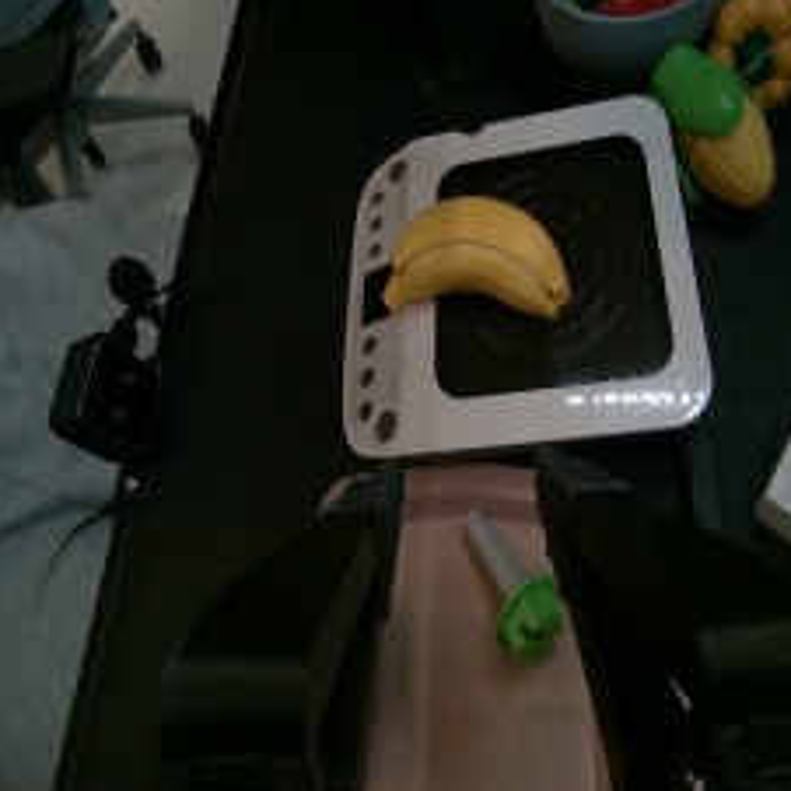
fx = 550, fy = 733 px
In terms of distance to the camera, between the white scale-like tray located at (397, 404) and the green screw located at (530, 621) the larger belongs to the white scale-like tray.
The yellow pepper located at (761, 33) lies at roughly 32 centimeters from the camera.
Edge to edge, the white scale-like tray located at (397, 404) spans 18 centimeters.
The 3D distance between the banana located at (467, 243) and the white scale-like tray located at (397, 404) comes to 7 centimeters.
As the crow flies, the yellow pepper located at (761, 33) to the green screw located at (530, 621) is 29 centimeters.
